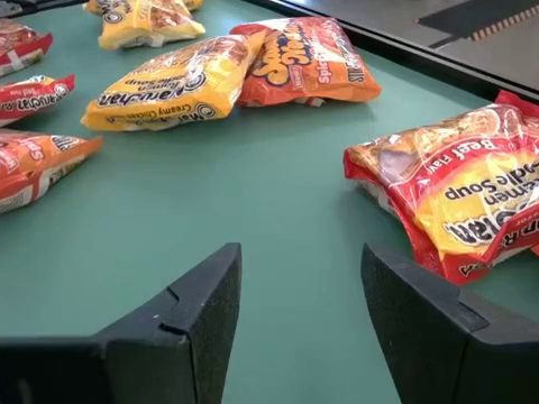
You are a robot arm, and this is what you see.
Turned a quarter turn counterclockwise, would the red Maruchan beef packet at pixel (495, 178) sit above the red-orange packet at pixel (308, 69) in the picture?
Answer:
yes
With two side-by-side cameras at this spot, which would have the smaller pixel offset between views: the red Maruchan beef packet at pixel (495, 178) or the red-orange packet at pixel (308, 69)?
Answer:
the red-orange packet
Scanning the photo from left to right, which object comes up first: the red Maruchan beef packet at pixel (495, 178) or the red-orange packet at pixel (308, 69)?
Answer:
the red-orange packet
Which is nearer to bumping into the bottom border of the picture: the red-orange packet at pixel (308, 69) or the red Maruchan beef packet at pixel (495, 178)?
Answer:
the red Maruchan beef packet
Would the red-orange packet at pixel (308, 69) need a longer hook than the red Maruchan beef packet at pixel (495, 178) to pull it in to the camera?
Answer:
yes
